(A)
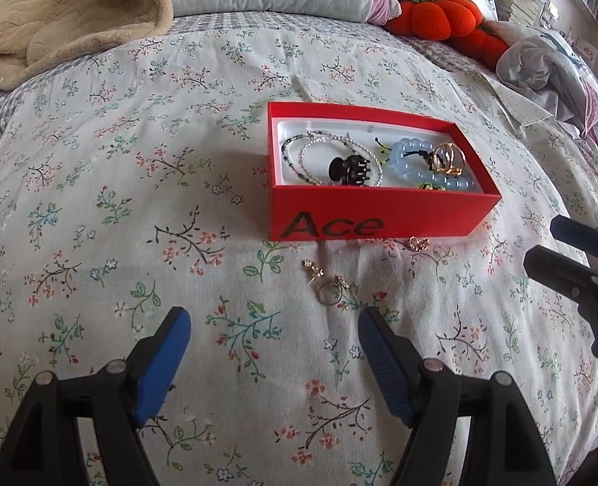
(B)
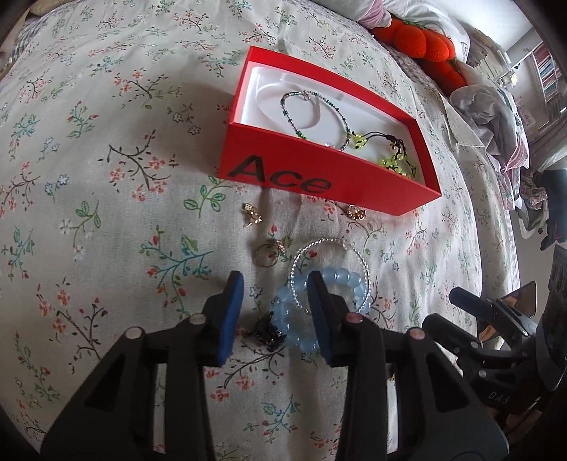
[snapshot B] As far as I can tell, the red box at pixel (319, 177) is 0.14 metres from the camera.
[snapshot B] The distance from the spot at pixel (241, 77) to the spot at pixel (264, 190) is 0.08 metres.
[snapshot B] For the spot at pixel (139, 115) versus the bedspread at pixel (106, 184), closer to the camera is the bedspread at pixel (106, 184).
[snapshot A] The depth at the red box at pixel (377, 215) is 0.17 metres.
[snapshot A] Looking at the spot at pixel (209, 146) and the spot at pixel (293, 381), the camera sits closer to the spot at pixel (293, 381).
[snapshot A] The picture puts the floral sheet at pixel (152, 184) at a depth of 0.20 metres.
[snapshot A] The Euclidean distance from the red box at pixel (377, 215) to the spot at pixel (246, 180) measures 0.11 metres.
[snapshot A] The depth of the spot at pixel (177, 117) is 0.26 metres.
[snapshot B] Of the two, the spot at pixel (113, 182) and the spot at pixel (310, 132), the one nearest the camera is the spot at pixel (113, 182).
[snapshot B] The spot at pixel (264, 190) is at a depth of 0.16 metres.
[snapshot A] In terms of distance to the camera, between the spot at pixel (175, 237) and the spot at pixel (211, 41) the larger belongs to the spot at pixel (211, 41).
